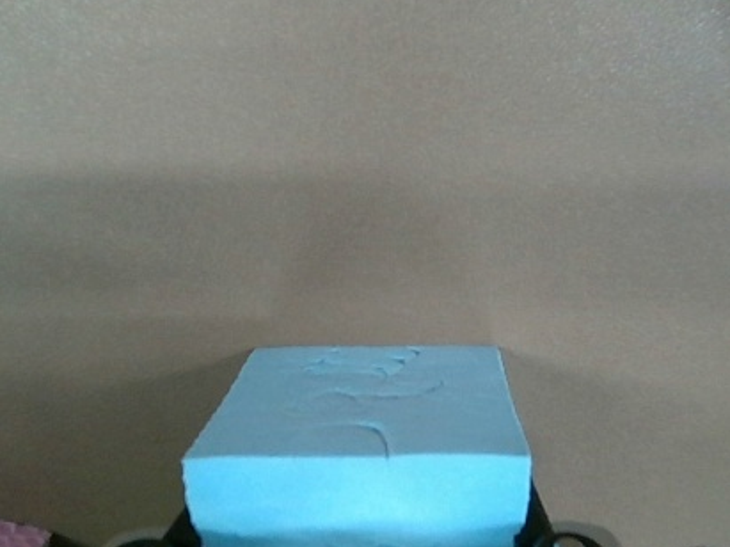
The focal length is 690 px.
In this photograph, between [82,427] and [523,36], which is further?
[82,427]

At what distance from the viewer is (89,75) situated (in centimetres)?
16.4

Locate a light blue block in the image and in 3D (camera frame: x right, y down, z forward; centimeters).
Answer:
(357, 453), at (-0.1, 3.0, 11.8)

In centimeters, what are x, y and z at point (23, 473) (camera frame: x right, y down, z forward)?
(-9.0, 5.2, 19.1)

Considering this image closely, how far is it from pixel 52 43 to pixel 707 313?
0.171m

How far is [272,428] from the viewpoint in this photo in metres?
0.130

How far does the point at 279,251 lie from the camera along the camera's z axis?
6.72 inches

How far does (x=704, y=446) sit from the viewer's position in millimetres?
175

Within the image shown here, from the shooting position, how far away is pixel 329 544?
0.398ft

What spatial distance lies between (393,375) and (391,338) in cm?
2.1

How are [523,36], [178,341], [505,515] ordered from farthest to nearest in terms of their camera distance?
1. [178,341]
2. [523,36]
3. [505,515]

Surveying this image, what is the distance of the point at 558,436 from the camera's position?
0.582ft

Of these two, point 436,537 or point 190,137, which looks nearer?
point 436,537

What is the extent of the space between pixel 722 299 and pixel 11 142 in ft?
0.584

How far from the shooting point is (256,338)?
0.177 metres

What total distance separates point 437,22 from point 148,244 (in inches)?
3.47

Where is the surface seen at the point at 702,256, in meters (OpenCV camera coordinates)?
(0.083, -0.004, 0.163)

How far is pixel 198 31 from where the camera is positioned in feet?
0.523
